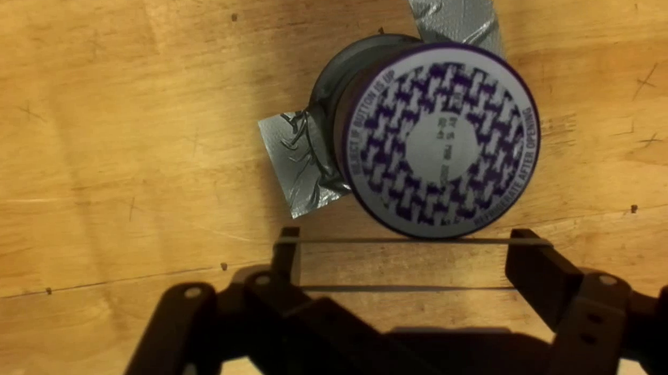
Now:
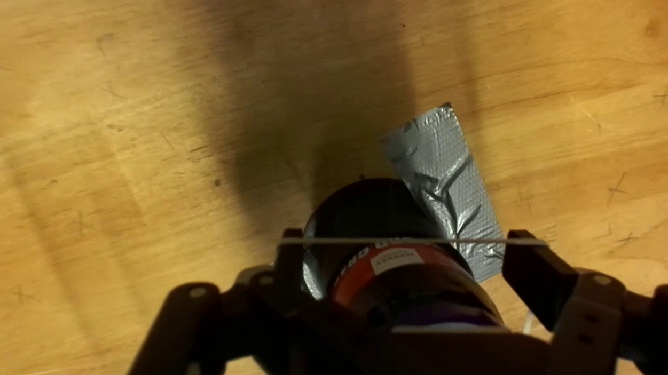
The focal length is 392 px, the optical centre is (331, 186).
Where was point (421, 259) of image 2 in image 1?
moved
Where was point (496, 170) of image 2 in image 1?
[521, 42]
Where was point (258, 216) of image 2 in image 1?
[271, 60]
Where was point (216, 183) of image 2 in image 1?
[233, 18]
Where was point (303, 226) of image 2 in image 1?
[314, 79]
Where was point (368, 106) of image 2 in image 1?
out of view
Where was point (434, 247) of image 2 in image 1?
moved
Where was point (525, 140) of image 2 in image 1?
[555, 12]
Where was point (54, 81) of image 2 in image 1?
out of view
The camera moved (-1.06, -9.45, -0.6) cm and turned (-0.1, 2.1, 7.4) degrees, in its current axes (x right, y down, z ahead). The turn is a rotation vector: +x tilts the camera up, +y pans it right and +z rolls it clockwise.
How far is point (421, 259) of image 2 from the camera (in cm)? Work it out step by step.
Same point in image 1: it moved, so can't triangulate
Depth ≈ 17.1 cm
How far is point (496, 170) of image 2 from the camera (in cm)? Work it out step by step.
Same point in image 1: (521, 42)
Lens distortion: small
With the camera's turn undone = (521, 42) rotated by (0.1, -2.1, -7.4) degrees = (484, 22)
Parallax in y = 22 - 170 = -148 px
Pixels from centre = 22 - 186 = -164 px
Depth = (focal length × move down - pixels from centre × move ahead) / parallax = (392 × (-9.45) - (-164) × (-0.6)) / (-148) = (-3704.4 - 98.4) / (-148) = -3802.8 / (-148) = 25.7 cm
